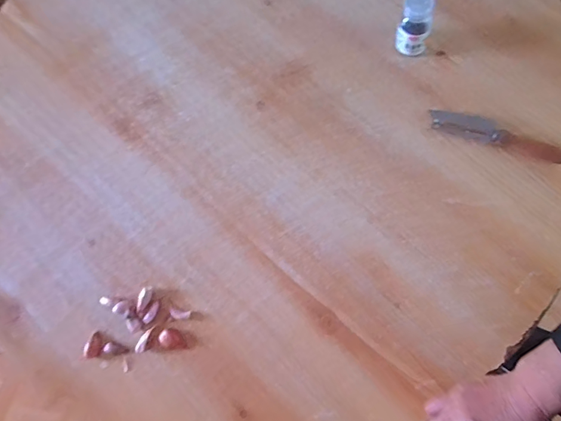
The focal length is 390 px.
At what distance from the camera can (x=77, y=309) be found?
0.571m

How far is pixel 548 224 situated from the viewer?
0.478 meters

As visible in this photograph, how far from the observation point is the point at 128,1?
2.275 feet

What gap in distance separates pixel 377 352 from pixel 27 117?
0.627 metres

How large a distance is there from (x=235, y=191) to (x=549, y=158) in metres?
0.444

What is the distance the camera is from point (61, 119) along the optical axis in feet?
2.143

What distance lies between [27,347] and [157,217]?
0.226m

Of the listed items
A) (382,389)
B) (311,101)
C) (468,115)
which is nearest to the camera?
(382,389)

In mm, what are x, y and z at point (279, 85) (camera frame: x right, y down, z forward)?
(1, -192, 596)

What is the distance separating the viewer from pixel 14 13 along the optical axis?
0.727 meters

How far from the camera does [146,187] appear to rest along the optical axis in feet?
1.953

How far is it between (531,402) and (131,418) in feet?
1.480

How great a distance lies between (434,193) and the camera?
0.508 meters

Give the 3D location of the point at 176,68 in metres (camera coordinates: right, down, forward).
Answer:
(-0.159, -0.223, 0.640)

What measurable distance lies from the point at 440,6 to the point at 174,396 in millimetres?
674

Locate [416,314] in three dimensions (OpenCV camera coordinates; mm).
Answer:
(176, 134, 479)

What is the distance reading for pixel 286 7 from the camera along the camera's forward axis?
2.075 feet

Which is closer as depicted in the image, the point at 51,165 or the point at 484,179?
the point at 484,179

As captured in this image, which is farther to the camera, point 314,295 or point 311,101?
point 311,101

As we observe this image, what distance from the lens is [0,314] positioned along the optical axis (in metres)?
0.587

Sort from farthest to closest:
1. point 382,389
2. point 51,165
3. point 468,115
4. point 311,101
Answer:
1. point 51,165
2. point 311,101
3. point 468,115
4. point 382,389

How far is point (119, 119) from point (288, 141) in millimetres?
265
